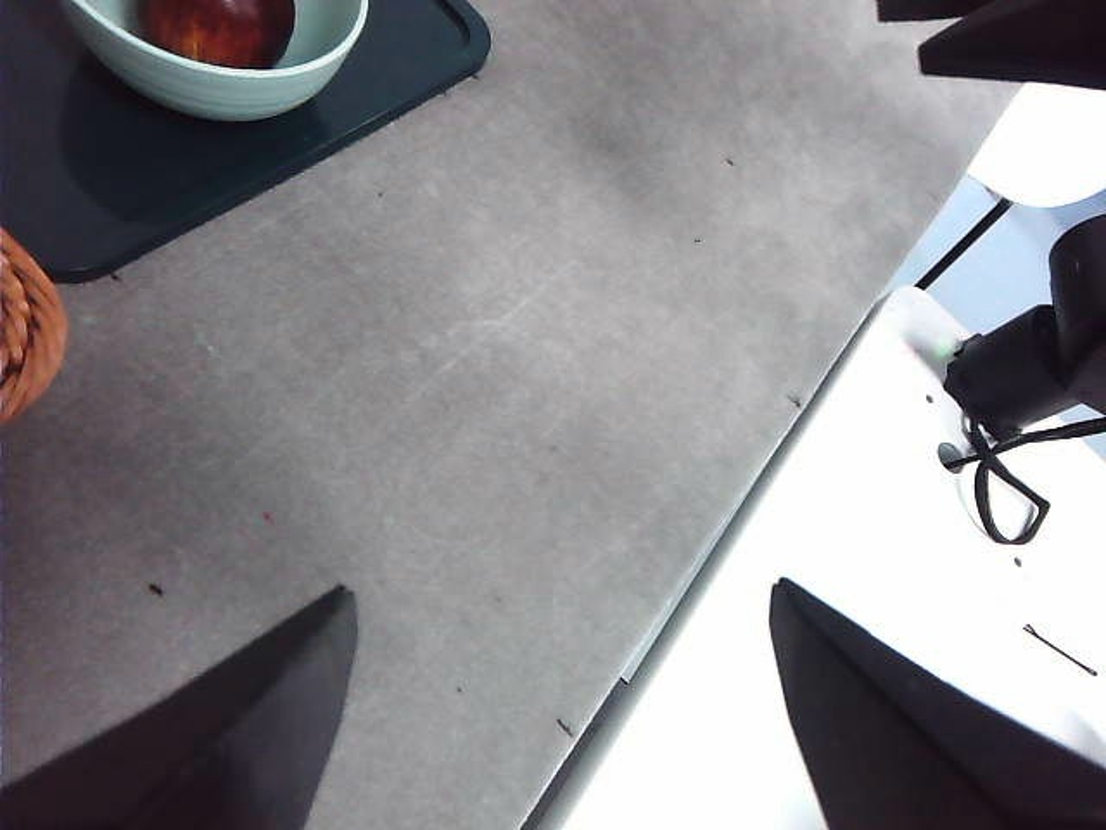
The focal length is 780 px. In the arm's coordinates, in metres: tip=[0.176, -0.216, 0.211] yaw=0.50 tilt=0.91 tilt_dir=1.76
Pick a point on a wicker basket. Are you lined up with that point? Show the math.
Wicker basket: pixel (31, 315)
Spot straight below the gripper: (370, 739)
Offset right in the image ~ -0.120 m
Offset up in the image ~ 0.101 m
Image right, in the arm's axes = (cos(yaw), sin(yaw)) = (cos(0.50), sin(0.50)) = (0.878, 0.479)
Image up, in the arm's axes = (-sin(yaw), cos(yaw)) = (-0.479, 0.878)
Move = offset right * image right + offset up * image up = -0.120 * (0.878, 0.479) + 0.101 * (-0.479, 0.878) = (-0.154, 0.031) m
Goal = tip + move = (0.176, -0.216) + (-0.154, 0.031) = (0.022, -0.185) m
Length of the move = sqrt((-0.154)**2 + 0.031**2) = 0.157 m
Lined up (within 0.02 m)? 0.157 >= 0.02, so no
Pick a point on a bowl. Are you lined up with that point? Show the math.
Bowl: pixel (225, 94)
Spot straight below the gripper: (370, 739)
Offset right in the image ~ -0.090 m
Offset up in the image ~ 0.220 m
Image right, in the arm's axes = (cos(yaw), sin(yaw)) = (cos(0.50), sin(0.50)) = (0.878, 0.479)
Image up, in the arm's axes = (-sin(yaw), cos(yaw)) = (-0.479, 0.878)
Move = offset right * image right + offset up * image up = -0.090 * (0.878, 0.479) + 0.220 * (-0.479, 0.878) = (-0.184, 0.150) m
Goal = tip + move = (0.176, -0.216) + (-0.184, 0.150) = (-0.008, -0.066) m
Length of the move = sqrt((-0.184)**2 + 0.150**2) = 0.237 m
Lined up (within 0.02 m)? 0.237 >= 0.02, so no
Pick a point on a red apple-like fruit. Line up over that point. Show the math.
Red apple-like fruit: pixel (228, 33)
Spot straight below the gripper: (370, 739)
Offset right in the image ~ -0.094 m
Offset up in the image ~ 0.249 m
Image right, in the arm's axes = (cos(yaw), sin(yaw)) = (cos(0.50), sin(0.50)) = (0.878, 0.479)
Image up, in the arm's axes = (-sin(yaw), cos(yaw)) = (-0.479, 0.878)
Move = offset right * image right + offset up * image up = -0.094 * (0.878, 0.479) + 0.249 * (-0.479, 0.878) = (-0.202, 0.174) m
Goal = tip + move = (0.176, -0.216) + (-0.202, 0.174) = (-0.026, -0.042) m
Length of the move = sqrt((-0.202)**2 + 0.174**2) = 0.267 m
Already lined up (within 0.02 m)? 0.267 >= 0.02, so no
